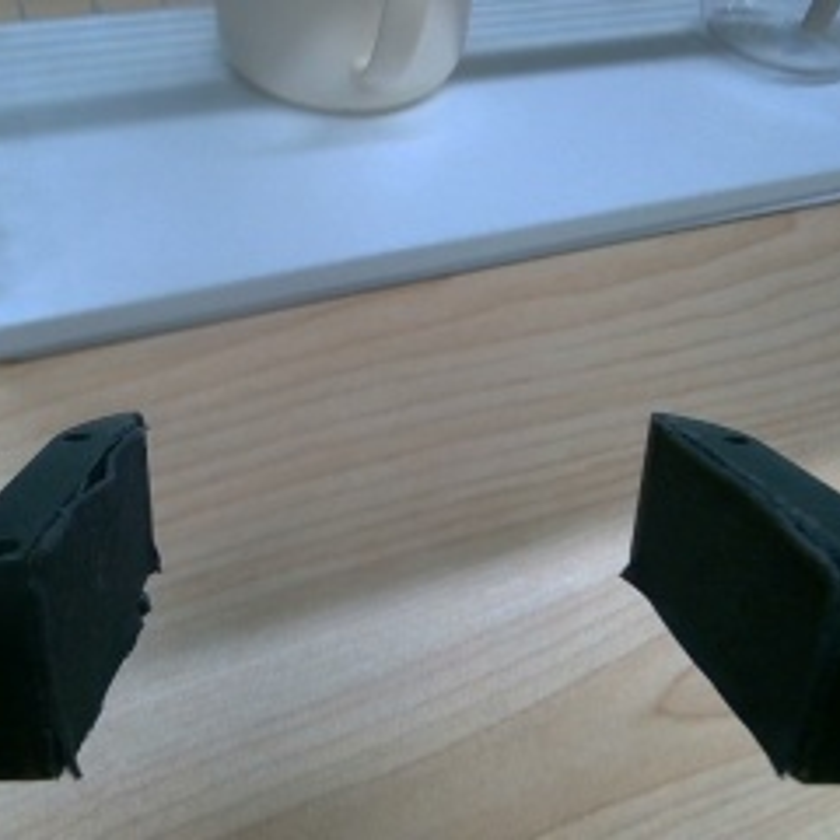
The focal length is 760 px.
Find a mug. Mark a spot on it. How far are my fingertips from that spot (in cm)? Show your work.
Where the fingertips would meet: at (383, 470), depth: about 11.4 cm
Mug: at (348, 50), depth: about 22.4 cm
Ahead = object depth - fingertip depth = 22.4 - 11.4 = 11.0 cm
Right of the fingertips: about -0.1 cm
Down from the fingertips: about -11.7 cm
Distance = sqrt(ahead^2 + right^2 + down^2) = sqrt(11.0^2 + (-0.1)^2 + (-11.7)^2) = 16.1 cm
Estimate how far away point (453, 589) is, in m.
0.166
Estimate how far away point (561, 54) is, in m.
0.283
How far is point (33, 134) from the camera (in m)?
0.230
